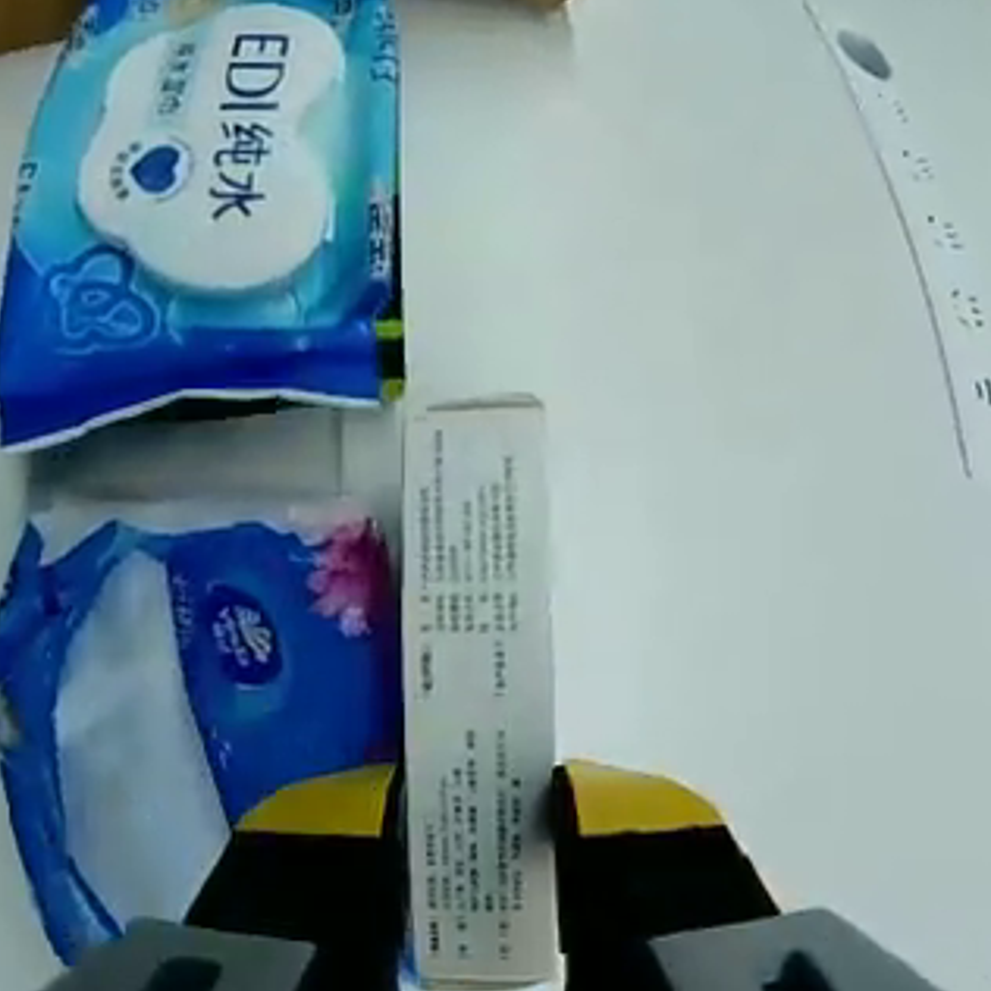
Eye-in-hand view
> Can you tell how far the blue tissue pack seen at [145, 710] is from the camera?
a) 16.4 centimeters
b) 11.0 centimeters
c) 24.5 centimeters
b) 11.0 centimeters
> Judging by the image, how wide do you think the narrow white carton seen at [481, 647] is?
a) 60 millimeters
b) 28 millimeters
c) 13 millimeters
b) 28 millimeters
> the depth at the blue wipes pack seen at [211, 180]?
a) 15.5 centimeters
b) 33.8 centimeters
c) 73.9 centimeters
a) 15.5 centimeters
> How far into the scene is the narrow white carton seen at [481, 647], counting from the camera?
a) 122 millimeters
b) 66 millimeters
a) 122 millimeters
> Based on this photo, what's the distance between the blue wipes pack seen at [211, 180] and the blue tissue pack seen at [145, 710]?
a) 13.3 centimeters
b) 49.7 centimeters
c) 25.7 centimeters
a) 13.3 centimeters
